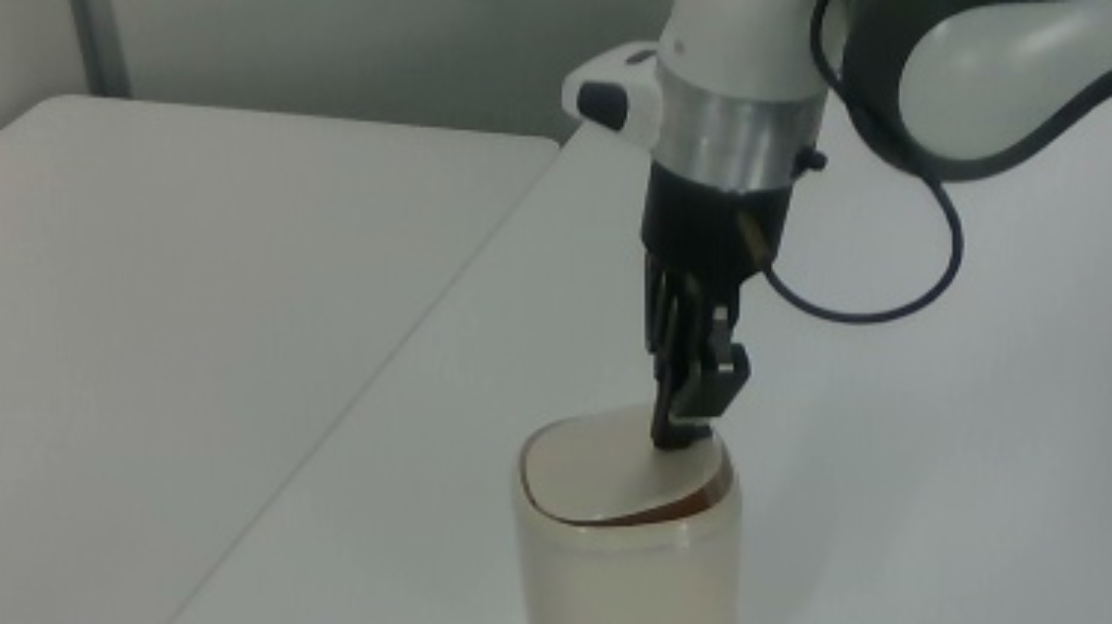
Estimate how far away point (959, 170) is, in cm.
79.2
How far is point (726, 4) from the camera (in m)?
0.836
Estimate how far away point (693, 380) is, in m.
0.956
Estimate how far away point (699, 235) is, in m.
0.917
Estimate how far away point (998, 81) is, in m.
0.755
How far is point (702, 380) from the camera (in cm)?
94.2
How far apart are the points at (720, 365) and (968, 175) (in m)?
0.177
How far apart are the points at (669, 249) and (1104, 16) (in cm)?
25.5
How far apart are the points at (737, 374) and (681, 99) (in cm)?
14.7
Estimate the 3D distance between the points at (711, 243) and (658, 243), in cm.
3.1
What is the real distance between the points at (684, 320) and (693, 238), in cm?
5.9
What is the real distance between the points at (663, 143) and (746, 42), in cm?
7.1
